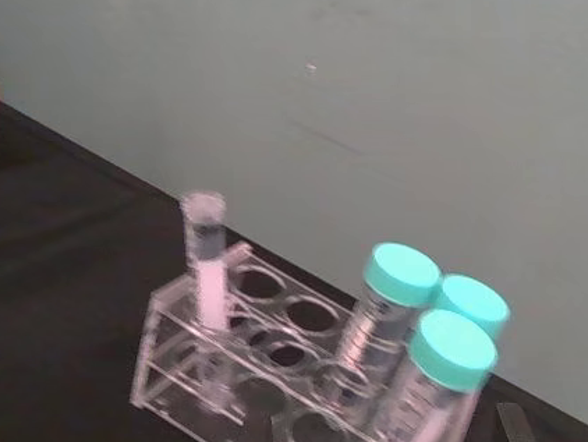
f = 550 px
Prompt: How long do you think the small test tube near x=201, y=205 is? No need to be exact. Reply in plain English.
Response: 65 millimetres end to end.

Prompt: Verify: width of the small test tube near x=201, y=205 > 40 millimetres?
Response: No

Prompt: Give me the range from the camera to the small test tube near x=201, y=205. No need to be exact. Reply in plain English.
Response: Roughly 245 millimetres.

